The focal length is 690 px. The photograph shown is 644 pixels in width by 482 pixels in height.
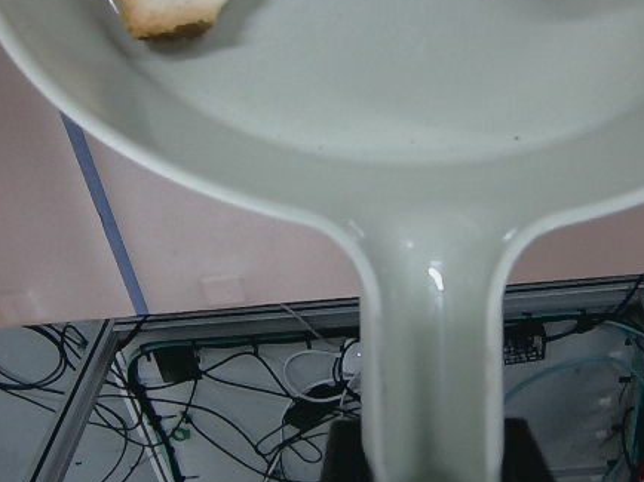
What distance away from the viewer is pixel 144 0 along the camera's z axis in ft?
0.585

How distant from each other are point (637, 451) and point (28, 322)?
140.9 cm

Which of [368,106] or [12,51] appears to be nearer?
[12,51]

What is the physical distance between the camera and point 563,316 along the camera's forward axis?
1.350 meters

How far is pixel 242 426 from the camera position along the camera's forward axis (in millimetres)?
1640

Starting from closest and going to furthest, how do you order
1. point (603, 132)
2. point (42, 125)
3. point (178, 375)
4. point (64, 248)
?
point (603, 132), point (42, 125), point (64, 248), point (178, 375)

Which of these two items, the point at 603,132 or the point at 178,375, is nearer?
the point at 603,132

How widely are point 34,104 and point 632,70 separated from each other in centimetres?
37.6

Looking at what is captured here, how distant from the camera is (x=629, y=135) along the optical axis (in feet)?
0.551

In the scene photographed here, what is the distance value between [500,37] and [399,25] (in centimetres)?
2.9

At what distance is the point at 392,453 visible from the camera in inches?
5.24

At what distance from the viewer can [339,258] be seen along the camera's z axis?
0.504 meters

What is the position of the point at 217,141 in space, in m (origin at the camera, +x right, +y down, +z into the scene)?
(-0.026, -0.025, 0.173)

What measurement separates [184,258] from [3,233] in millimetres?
126

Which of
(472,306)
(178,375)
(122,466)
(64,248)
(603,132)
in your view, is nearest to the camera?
(472,306)

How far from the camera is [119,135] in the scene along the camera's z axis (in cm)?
14.5

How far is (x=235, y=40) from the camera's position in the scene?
189 mm

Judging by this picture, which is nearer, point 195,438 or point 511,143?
point 511,143

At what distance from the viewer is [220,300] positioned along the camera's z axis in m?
0.529

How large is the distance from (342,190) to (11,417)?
1.891 metres

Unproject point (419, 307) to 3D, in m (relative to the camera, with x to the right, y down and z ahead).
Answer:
(0.020, 0.014, 0.139)

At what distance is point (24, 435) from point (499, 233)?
195.5 centimetres

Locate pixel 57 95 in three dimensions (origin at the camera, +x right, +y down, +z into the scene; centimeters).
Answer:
(-5.3, -2.9, 14.2)
